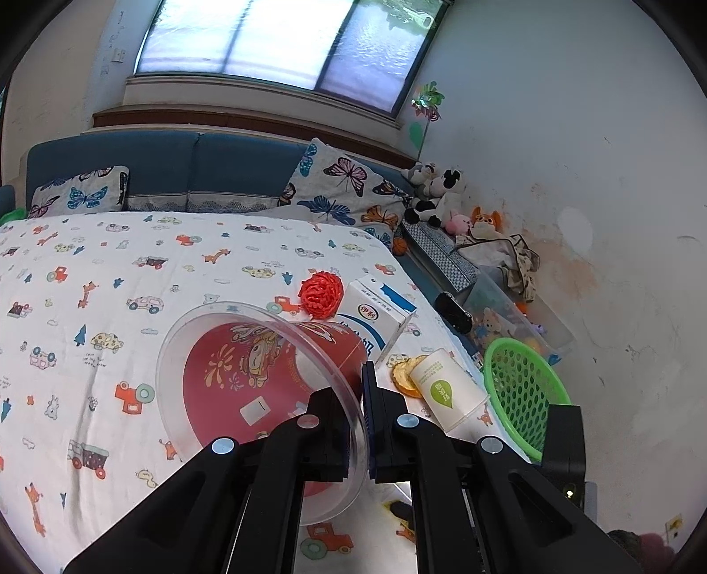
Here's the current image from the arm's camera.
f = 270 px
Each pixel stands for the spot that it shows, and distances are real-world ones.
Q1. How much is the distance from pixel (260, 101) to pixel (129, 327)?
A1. Roughly 177.2 cm.

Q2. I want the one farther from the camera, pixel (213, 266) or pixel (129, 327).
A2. Pixel (213, 266).

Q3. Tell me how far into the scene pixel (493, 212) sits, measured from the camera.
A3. Roughly 118.3 cm.

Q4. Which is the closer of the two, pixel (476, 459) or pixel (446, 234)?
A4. Pixel (476, 459).

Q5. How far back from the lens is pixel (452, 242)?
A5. Roughly 120.5 cm.

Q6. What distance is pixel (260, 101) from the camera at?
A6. Roughly 141.7 cm.

